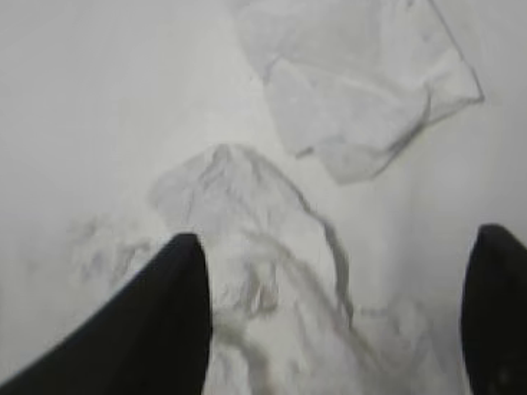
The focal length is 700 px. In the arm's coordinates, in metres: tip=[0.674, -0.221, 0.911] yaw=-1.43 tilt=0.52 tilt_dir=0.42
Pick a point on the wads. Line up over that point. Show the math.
Wads: pixel (329, 96)
Going straight down, the gripper lands at: (390, 236)
Gap right in the picture ≈ -0.021 m
Gap up in the picture ≈ 0.051 m
Picture right, in the arm's axes = (cos(yaw), sin(yaw)) = (cos(-1.43), sin(-1.43)) = (0.140, -0.990)
Picture up, in the arm's axes = (-sin(yaw), cos(yaw)) = (0.990, 0.140)
Move = gap right × picture right + gap up × picture up = -0.021 × (0.140, -0.990) + 0.051 × (0.990, 0.140) = (0.048, 0.028) m
New position = tip + move = (0.674, -0.221) + (0.048, 0.028) = (0.722, -0.193) m
Distance to move = √(0.048² + 0.028²) = 0.056 m
Lined up before the move (within 0.02 m)? 0.056 ≥ 0.02, so no
